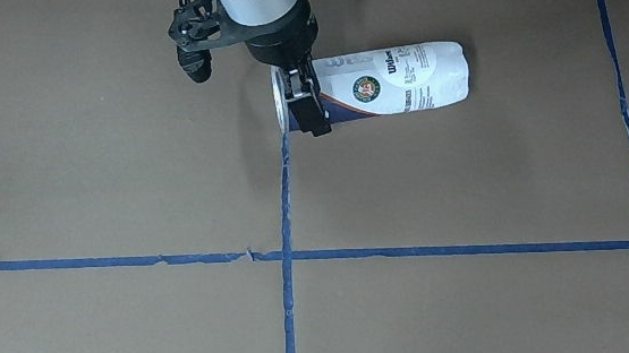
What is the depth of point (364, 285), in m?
0.821
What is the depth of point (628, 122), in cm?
92.0
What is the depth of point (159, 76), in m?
0.917
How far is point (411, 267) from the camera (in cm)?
83.4
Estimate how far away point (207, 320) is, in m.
0.805
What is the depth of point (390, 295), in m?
0.820
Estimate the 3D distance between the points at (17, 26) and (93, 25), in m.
0.088
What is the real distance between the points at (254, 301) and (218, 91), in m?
0.256
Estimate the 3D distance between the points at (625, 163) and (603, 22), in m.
0.193
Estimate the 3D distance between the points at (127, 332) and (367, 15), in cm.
46.6
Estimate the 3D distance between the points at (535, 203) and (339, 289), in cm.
24.2
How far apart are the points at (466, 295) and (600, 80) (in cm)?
31.9
